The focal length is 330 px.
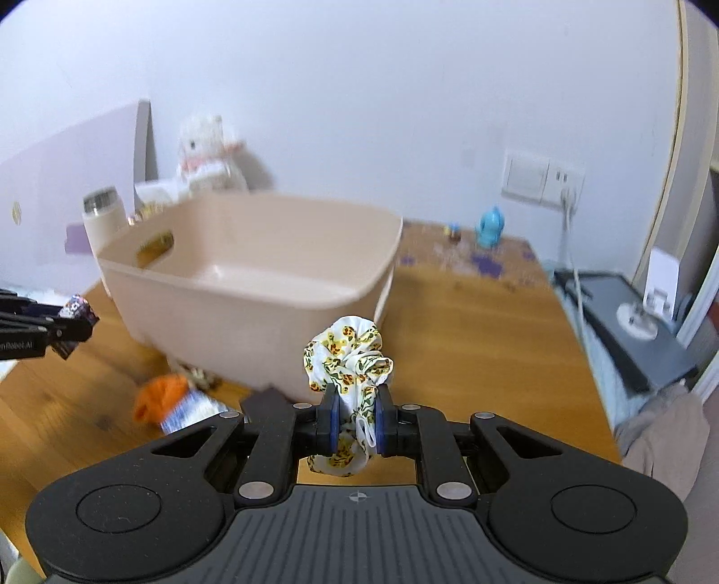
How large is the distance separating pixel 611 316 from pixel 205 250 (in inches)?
27.16

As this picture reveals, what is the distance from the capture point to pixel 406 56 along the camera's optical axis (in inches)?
18.59

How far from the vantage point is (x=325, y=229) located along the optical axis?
39.7 cm

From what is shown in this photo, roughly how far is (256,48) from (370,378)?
694 mm

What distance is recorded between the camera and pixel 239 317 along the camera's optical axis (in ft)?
0.753

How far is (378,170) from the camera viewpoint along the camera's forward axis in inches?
24.36

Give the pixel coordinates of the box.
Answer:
(81,309)

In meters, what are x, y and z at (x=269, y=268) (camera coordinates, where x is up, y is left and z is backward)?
(0.064, 0.120, -0.451)

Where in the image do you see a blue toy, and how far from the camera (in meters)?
(489, 227), 0.559 meters

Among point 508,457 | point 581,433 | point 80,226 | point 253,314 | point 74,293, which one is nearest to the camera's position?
point 508,457

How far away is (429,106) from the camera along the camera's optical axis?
52.3 centimetres

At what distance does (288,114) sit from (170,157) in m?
0.325

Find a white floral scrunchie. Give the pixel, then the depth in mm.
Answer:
(346,359), 139 mm

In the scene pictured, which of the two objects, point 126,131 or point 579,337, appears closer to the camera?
point 579,337

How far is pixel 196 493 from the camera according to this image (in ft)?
0.172

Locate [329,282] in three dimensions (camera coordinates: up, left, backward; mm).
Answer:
(42, 34, -434)

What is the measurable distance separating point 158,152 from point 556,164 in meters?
0.893

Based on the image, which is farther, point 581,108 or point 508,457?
point 581,108

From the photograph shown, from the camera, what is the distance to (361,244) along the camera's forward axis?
39.1 cm

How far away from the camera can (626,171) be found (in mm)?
483
